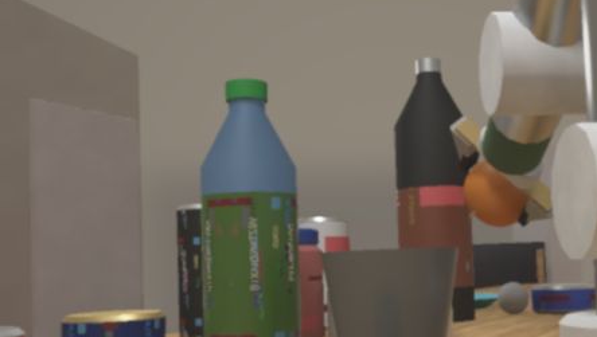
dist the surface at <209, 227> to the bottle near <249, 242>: 32 mm
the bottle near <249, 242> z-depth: 503 mm
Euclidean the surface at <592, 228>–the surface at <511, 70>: 186 mm
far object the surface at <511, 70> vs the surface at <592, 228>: The surface at <511, 70>
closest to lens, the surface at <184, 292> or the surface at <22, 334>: The surface at <22, 334>
